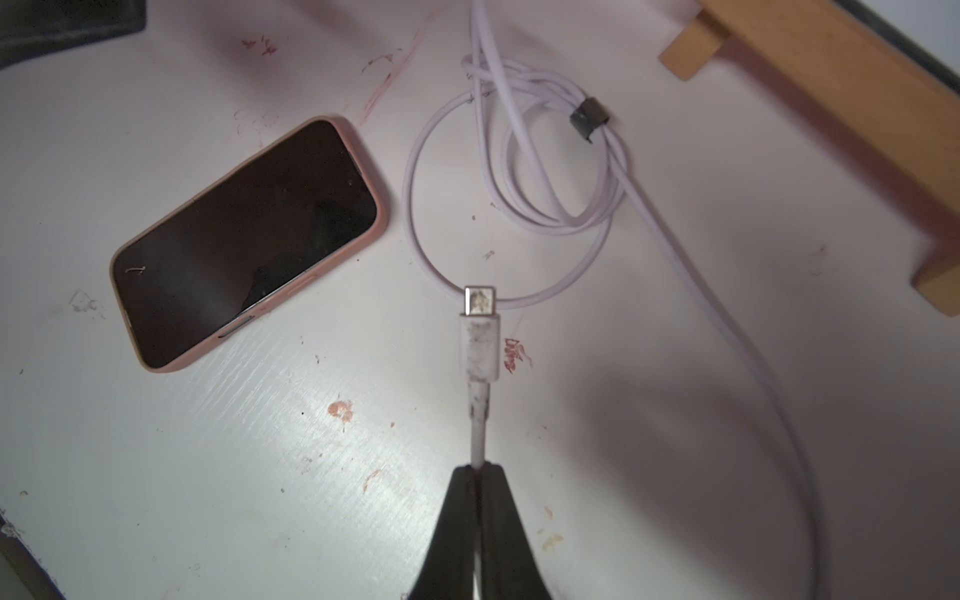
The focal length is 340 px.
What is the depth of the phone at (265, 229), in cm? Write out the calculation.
Real span ≈ 14.9 cm
Opposite edges: (127, 323), (362, 165)
Apparent span = √((362 - 127)² + (323 - 165)²) = 283 px
Depth = focal length × real span / apparent span = 340 × 14.9 / 283 = 17.9 cm
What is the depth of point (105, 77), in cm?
21.8
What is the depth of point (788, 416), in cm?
15.5
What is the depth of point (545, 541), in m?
0.157
